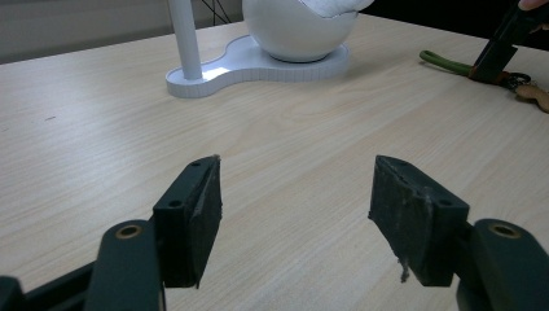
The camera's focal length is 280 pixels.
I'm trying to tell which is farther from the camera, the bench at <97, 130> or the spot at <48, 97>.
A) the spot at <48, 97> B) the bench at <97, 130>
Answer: A) the spot at <48, 97>
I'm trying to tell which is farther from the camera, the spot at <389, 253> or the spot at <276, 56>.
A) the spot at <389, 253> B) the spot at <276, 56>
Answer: B) the spot at <276, 56>
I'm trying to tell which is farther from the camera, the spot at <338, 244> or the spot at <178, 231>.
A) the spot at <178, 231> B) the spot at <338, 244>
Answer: B) the spot at <338, 244>
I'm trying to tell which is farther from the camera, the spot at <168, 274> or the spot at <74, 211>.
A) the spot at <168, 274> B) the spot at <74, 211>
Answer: B) the spot at <74, 211>
